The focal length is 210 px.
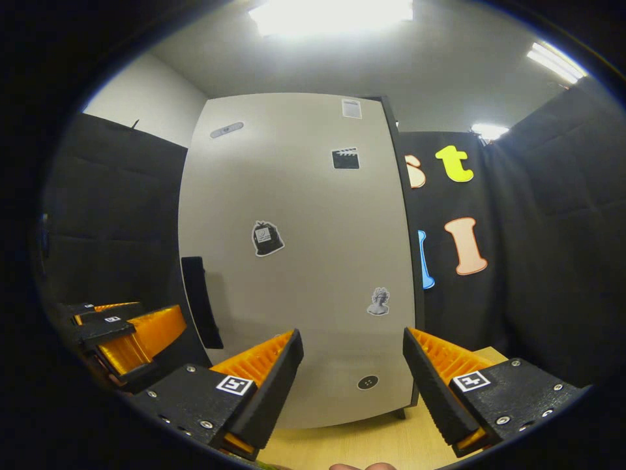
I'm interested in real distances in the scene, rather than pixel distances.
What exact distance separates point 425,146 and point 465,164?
0.886ft

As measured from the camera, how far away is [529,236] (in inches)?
22.02

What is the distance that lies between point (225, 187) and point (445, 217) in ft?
3.107

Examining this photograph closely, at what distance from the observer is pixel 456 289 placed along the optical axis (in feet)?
2.411

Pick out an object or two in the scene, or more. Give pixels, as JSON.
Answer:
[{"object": "table", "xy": [381, 444]}]

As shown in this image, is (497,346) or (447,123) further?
(447,123)

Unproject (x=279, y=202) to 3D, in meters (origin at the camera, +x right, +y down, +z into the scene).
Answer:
(-0.047, -0.051, 0.280)

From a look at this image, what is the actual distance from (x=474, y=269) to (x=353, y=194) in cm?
83.1

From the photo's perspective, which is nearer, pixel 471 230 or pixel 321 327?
pixel 321 327

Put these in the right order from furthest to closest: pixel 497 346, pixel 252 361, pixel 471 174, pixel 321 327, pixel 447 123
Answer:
pixel 447 123, pixel 471 174, pixel 497 346, pixel 321 327, pixel 252 361

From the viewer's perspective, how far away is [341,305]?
0.276 metres

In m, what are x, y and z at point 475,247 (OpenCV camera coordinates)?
(0.753, 0.061, 0.758)

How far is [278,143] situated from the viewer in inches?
11.48

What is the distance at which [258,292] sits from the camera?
257mm

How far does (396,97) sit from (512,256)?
53.74 inches

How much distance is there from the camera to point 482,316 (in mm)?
654

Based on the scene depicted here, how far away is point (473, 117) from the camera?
94.2 centimetres

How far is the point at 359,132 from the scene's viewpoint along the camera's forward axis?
324 millimetres
